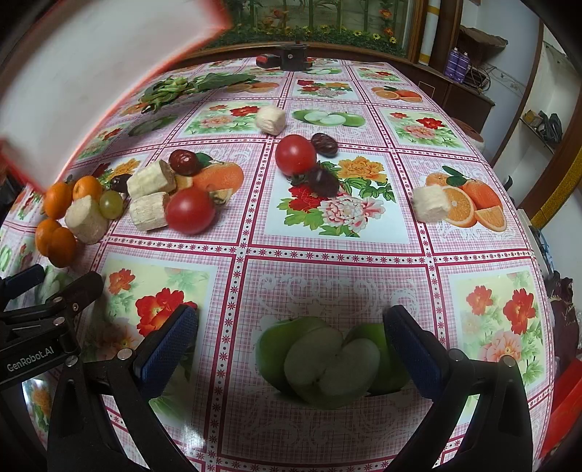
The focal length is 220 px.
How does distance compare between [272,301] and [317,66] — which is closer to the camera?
[272,301]

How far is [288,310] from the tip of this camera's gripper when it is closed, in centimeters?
1.5

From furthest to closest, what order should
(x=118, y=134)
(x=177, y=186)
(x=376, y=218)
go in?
(x=118, y=134)
(x=177, y=186)
(x=376, y=218)

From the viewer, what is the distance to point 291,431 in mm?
78

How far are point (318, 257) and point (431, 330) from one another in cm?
8.2

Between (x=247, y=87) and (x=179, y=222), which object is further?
(x=247, y=87)

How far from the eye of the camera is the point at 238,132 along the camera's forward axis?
0.691 feet

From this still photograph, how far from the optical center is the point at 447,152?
0.186 metres

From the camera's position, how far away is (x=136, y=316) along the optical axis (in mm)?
108

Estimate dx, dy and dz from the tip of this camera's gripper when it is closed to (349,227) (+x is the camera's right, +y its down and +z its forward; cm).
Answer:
(3.8, -4.6, 1.4)

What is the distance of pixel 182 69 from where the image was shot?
429 millimetres

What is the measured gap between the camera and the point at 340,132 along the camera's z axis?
21.1cm

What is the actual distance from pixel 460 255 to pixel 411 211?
5.0 cm

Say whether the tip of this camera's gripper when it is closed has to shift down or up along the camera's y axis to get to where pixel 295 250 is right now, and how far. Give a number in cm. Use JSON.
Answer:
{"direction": "up", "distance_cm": 3.2}

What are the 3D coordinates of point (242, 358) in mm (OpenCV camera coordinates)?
(-23, 58, 100)

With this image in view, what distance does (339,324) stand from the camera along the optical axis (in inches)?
4.31

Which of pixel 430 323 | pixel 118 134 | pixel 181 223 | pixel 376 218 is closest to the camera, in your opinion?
pixel 430 323

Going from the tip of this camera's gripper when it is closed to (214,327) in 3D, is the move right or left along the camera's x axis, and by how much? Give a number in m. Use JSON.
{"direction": "left", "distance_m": 0.041}

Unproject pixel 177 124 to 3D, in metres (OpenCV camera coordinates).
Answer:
(-0.142, -0.151, 0.231)

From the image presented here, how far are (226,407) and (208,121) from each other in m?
0.278

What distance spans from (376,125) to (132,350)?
288 millimetres

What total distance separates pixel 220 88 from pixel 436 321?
42.1 centimetres

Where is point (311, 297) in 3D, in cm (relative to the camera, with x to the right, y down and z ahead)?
(1.2, 3.0, 11.8)

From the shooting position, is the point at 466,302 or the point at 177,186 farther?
the point at 177,186

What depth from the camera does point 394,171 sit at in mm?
174

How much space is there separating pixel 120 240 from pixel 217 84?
327 millimetres

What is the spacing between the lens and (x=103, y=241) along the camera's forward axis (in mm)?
137
